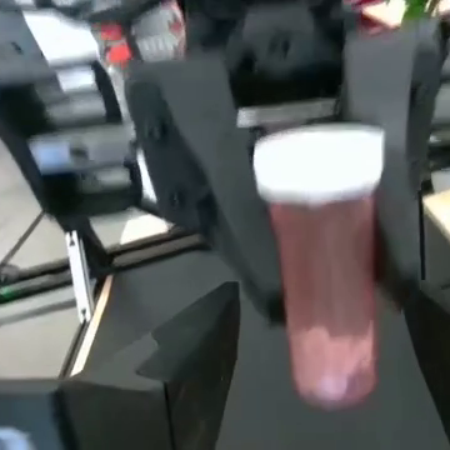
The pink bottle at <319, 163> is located 4 centimeters from the end effector's fingertips.
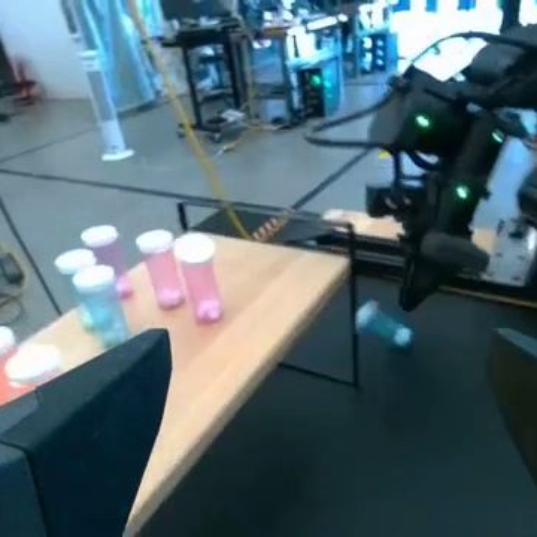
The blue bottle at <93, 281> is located 27 centimeters from the end effector's fingertips.
